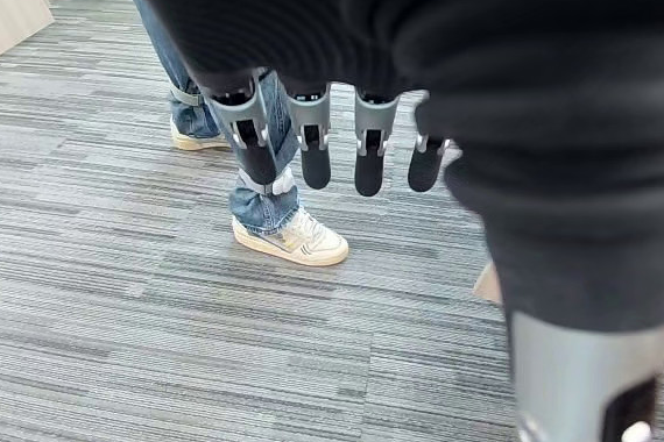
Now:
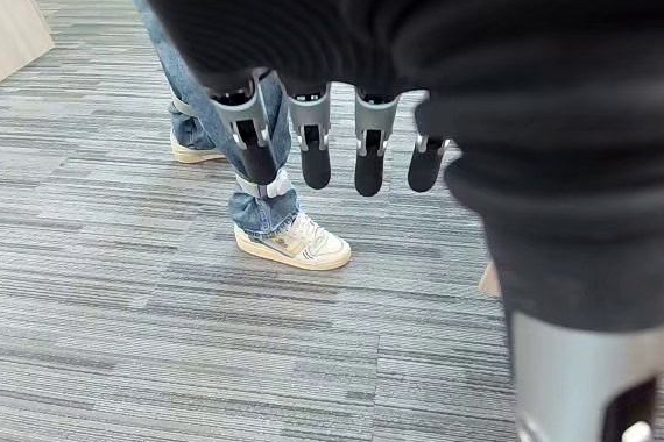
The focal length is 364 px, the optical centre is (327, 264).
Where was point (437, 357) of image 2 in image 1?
[428, 358]
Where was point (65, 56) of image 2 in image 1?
[65, 32]
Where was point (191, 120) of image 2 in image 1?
[191, 109]
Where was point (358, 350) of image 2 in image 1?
[351, 348]
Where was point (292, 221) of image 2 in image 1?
[292, 217]
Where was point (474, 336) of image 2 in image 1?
[466, 339]
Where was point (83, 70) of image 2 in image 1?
[83, 48]
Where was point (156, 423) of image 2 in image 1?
[149, 412]
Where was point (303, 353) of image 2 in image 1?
[297, 348]
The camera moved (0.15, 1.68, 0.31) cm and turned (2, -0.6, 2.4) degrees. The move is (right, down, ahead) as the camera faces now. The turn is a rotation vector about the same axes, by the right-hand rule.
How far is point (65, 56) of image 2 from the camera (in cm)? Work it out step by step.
Match in image 1: (65, 32)
Lens distortion: small
Without the rotation = (65, 32) rotated by (-2, 0.6, -2.4) degrees = (67, 62)
Shift in y = 62 - 56 = 6 px, too small to triangulate
Estimated depth ~ 144.6 cm
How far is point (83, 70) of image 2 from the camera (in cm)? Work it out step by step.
Match in image 1: (83, 48)
Lens distortion: small
Without the rotation = (83, 48) rotated by (-2, 0.6, -2.4) degrees = (85, 76)
Shift in y = 76 - 70 = 6 px, too small to triangulate
Estimated depth ~ 135.4 cm
